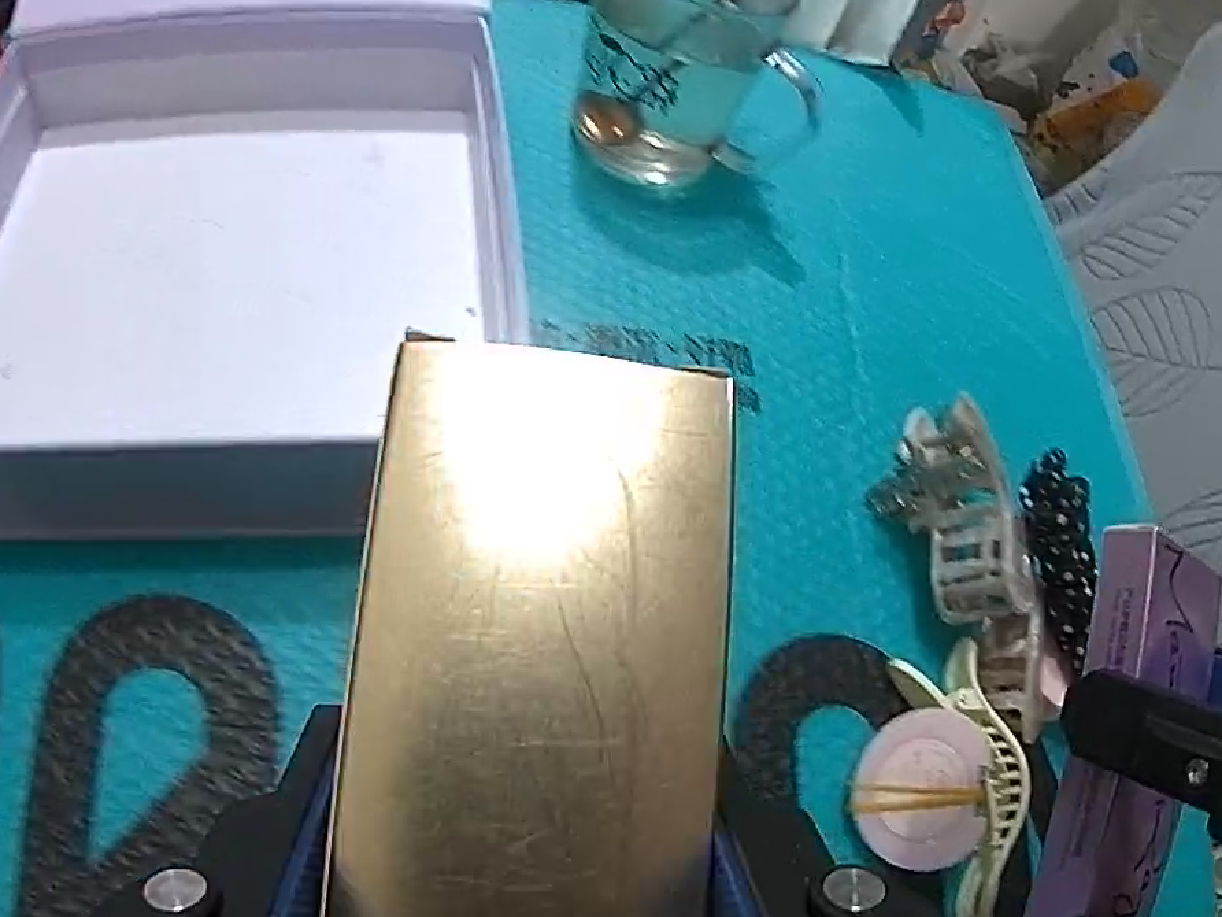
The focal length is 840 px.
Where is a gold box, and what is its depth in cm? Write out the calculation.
Pixel: (519, 849)
Endpoints: (341, 732), (716, 770)
Size in pixels = √((716 - 341)² + (770 - 732)²) = 377 px
Actual size ≈ 4.4 cm
Depth = focal length × actual size / size in pixels = 840 × 4.4 / 377 = 9.8 cm
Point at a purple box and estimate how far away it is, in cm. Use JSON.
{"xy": [1106, 849], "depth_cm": 13.4}
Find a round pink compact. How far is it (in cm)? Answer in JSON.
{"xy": [930, 749], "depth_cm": 24.3}
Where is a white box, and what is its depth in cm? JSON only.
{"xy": [230, 162], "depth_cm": 33.7}
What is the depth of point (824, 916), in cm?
7.1
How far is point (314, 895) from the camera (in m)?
0.09
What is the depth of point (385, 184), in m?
0.34
